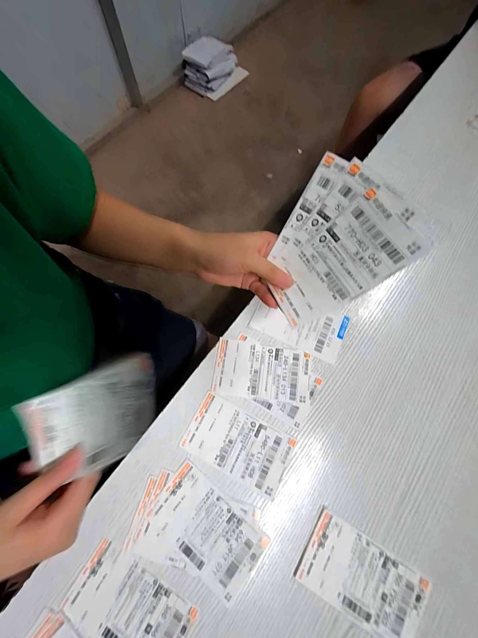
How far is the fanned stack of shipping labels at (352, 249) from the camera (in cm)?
23.6
